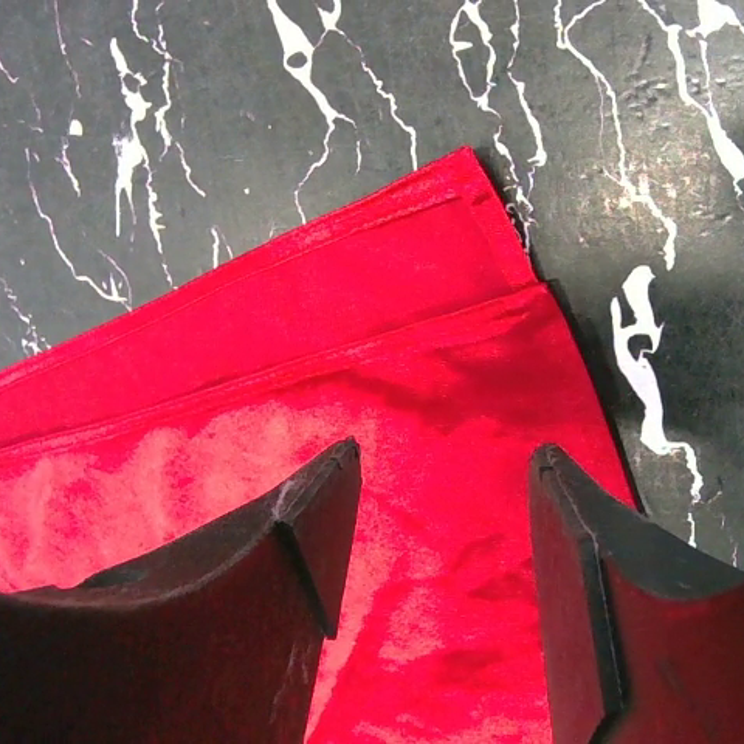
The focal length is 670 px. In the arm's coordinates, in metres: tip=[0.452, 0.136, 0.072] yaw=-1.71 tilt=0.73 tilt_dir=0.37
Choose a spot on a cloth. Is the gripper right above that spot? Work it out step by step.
Cloth: at (374, 332)
Going straight down, the gripper lands at: (518, 397)
Error right in the image ≈ -0.048 m
Error up in the image ≈ 0.016 m
Image right, in the arm's axes = (cos(yaw), sin(yaw)) = (cos(-1.71), sin(-1.71)) = (-0.139, -0.990)
Image up, in the arm's axes = (-sin(yaw), cos(yaw)) = (0.990, -0.139)
Move = error right × image right + error up × image up = -0.048 × (-0.139, -0.990) + 0.016 × (0.990, -0.139) = (0.023, 0.045) m
New position = tip + move = (0.452, 0.136) + (0.023, 0.045) = (0.475, 0.181) m
Distance to move = √(0.023² + 0.045²) = 0.051 m
Lined up (within 0.02 m)? 0.051 ≥ 0.02, so no
